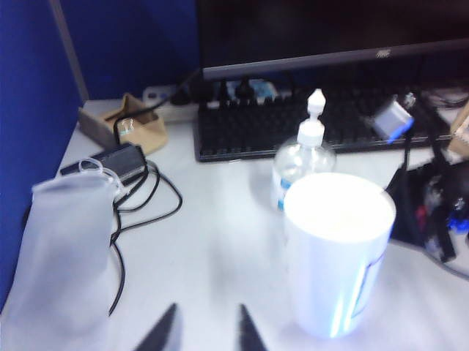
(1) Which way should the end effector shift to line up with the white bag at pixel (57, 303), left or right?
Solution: left
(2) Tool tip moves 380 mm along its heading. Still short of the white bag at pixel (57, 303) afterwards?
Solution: no
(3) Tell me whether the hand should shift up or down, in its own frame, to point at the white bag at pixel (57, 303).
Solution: down
